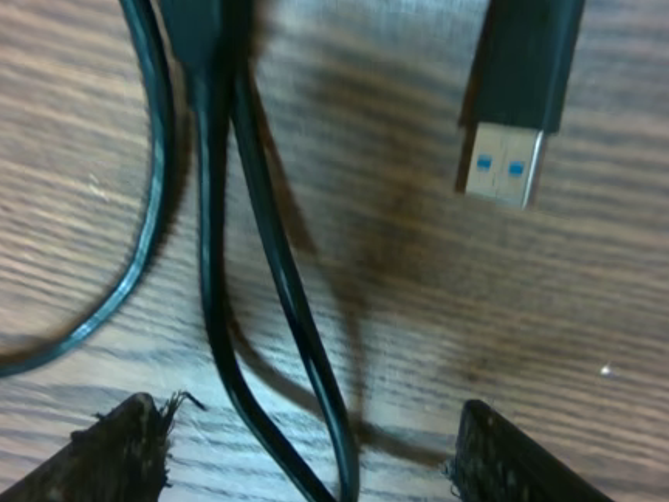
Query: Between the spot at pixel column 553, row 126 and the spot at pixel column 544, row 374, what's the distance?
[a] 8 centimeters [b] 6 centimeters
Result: b
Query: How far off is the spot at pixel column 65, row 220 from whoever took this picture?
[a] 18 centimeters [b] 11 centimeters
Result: b
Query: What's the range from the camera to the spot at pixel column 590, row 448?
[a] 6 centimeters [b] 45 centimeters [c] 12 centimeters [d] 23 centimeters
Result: c
